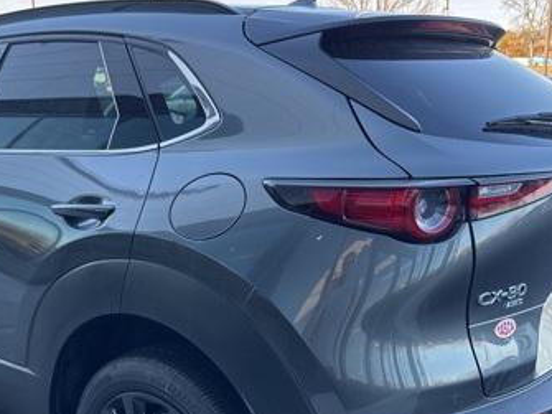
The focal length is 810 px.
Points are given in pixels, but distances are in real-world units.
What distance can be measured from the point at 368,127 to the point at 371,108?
0.07 metres

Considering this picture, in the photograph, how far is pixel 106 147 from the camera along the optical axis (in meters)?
2.48

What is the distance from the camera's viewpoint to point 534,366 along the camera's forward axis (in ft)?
7.08

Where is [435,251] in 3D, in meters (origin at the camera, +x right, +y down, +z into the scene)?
(0.37, 0.11, 1.93)

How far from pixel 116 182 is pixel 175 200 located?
0.25 metres

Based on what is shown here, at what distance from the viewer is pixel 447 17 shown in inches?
102

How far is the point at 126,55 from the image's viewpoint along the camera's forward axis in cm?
258

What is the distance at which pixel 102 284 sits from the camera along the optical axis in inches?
91.6

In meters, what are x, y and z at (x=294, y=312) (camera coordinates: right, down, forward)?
(0.04, 0.25, 1.96)

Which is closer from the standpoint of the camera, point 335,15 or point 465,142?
point 465,142

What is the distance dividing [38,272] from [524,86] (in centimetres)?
164

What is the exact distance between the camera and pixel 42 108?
2769 mm

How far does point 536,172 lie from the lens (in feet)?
6.89

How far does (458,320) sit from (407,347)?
0.15 meters

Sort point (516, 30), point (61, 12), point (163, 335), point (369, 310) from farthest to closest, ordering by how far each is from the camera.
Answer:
point (516, 30) > point (61, 12) > point (163, 335) > point (369, 310)

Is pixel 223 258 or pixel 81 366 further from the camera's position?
pixel 81 366

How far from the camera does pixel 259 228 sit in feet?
6.64

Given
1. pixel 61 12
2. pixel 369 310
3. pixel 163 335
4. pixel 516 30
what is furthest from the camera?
pixel 516 30

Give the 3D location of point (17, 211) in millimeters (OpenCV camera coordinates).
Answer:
(-841, 14, 2589)

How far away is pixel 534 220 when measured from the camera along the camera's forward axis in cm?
209

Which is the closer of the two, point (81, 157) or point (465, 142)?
point (465, 142)

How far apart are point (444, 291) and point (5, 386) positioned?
1.61 metres

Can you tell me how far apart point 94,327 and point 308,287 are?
0.82m
